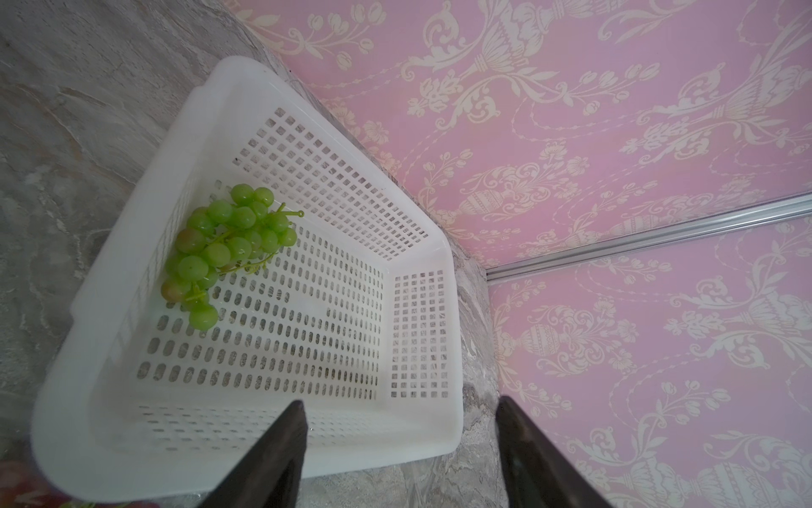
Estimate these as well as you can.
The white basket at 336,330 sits 276 millimetres from the gripper's fingertips.
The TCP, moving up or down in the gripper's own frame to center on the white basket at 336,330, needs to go 156 millimetres down.
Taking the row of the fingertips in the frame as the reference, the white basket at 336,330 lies above it.
